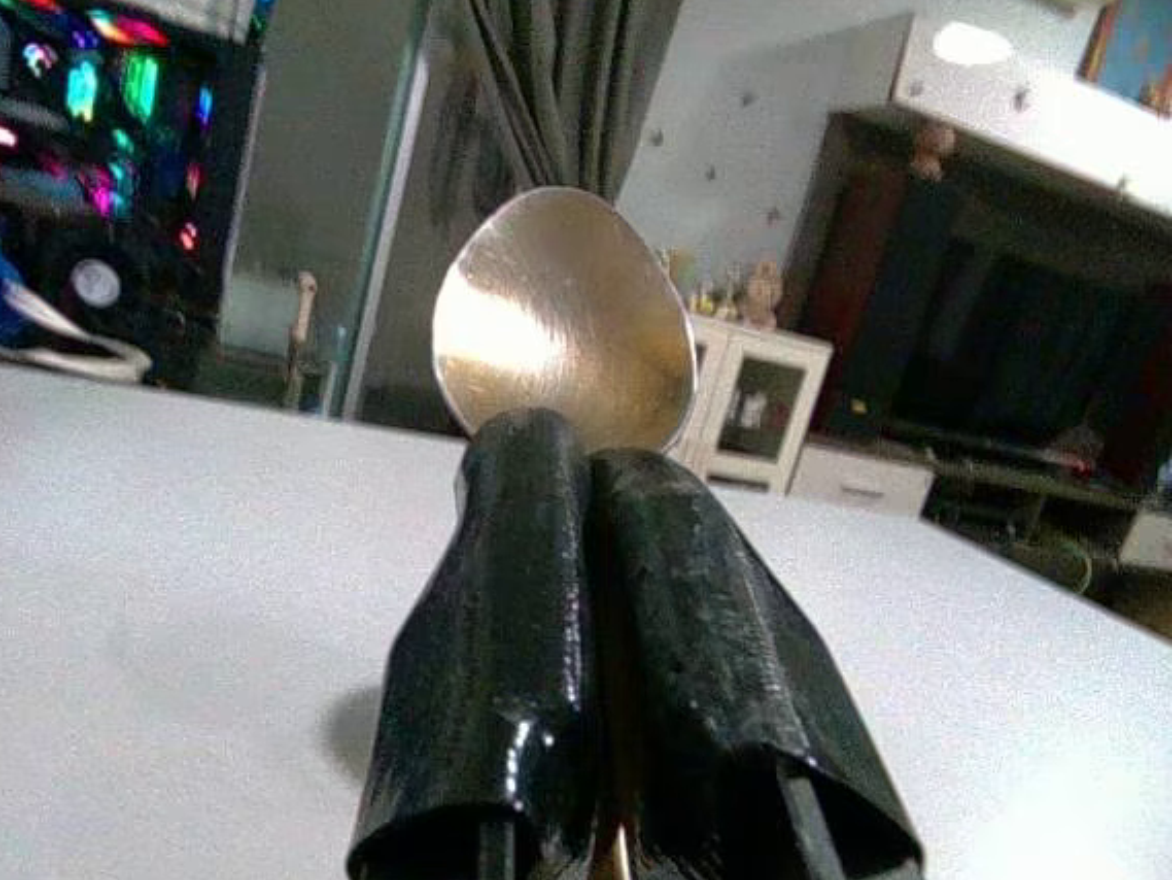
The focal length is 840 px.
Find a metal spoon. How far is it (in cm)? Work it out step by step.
Position in the image: (561, 314)
Endpoints: (436, 301), (691, 330)
Apparent size = √((691 − 436)² + (330 − 301)²) = 257 px
Actual size ≈ 4.1 cm
Depth = focal length × actual size / apparent size = 840 × 4.1 / 257 = 13.4 cm
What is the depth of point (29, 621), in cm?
35.9
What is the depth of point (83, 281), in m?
0.967
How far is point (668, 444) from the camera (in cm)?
12.5
